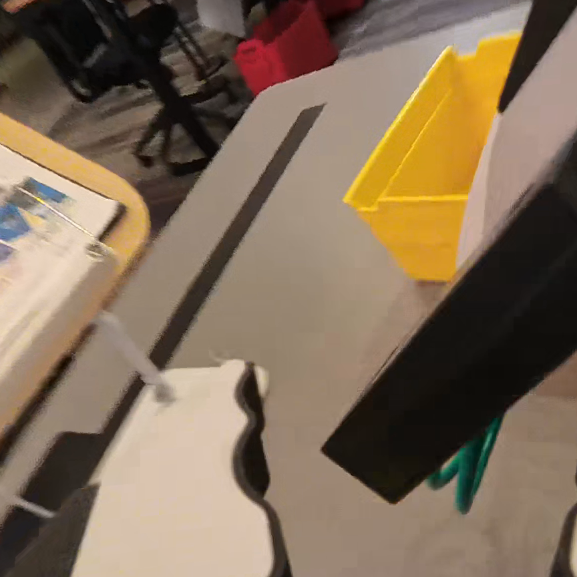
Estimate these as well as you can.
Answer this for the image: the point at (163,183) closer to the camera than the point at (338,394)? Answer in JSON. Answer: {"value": false}
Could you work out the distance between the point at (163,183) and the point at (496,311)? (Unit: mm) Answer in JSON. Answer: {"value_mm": 3253}
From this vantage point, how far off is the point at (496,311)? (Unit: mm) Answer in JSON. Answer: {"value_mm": 92}
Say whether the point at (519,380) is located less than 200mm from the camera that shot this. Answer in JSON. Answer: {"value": true}
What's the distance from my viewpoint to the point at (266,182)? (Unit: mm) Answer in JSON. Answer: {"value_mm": 818}
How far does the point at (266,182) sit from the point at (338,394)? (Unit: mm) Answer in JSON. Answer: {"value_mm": 430}
